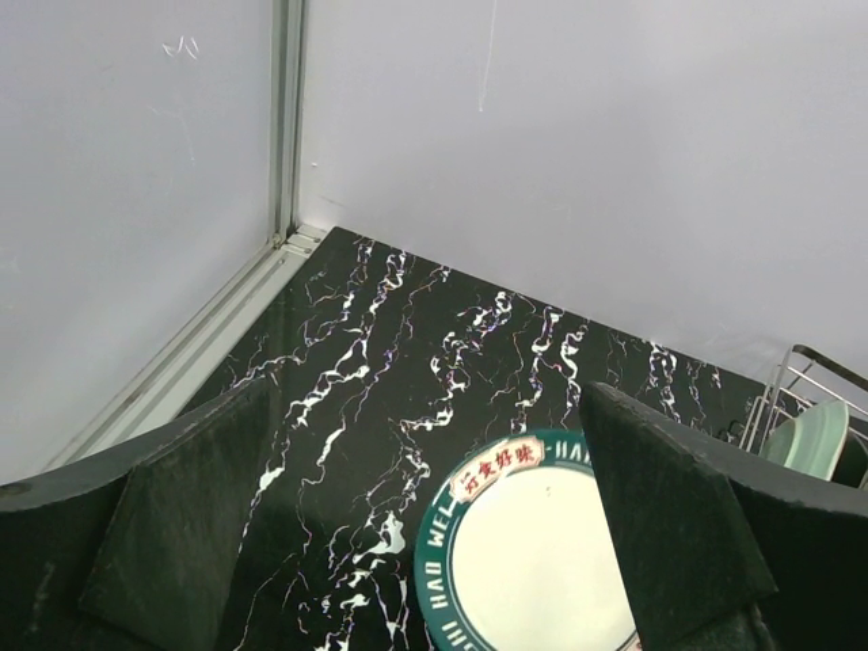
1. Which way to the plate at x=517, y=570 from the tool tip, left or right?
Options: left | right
right
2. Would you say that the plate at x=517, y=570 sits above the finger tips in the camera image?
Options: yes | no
no
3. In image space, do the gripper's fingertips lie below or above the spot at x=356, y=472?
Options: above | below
above
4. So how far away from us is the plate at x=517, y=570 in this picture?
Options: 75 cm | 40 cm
40 cm
